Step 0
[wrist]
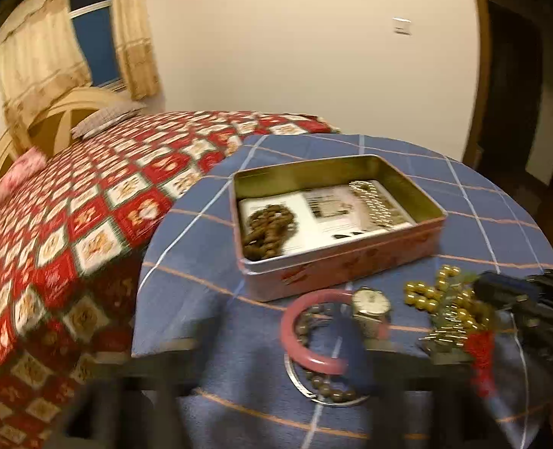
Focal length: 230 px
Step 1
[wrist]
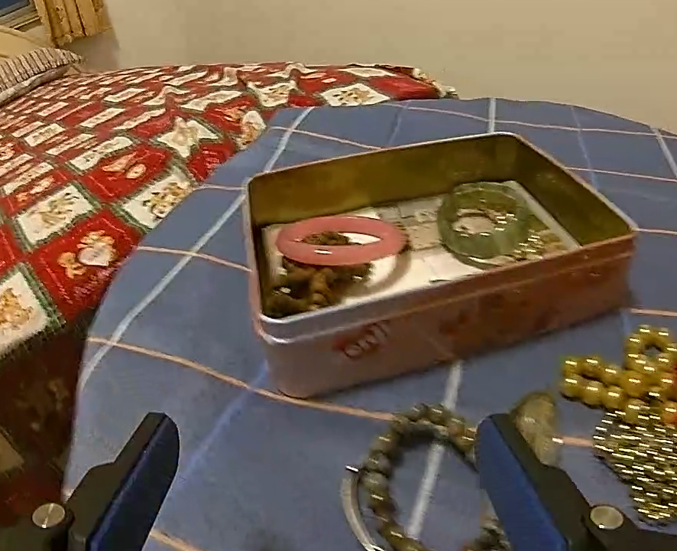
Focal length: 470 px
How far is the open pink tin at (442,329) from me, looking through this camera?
~21.0 cm.
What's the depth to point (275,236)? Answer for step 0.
~21.8 cm.
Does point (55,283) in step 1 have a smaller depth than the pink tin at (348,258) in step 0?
No.
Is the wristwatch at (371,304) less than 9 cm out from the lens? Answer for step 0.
No.
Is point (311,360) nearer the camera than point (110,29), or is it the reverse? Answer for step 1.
Point (311,360).
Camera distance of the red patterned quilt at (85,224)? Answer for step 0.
~30.7 cm.
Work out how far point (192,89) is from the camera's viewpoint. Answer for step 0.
~213.6 cm.
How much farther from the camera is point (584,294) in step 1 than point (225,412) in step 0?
11.2 cm.
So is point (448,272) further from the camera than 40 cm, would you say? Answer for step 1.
No.
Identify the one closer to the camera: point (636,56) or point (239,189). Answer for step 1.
Point (239,189).
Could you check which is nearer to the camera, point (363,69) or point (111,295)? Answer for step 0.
Point (111,295).
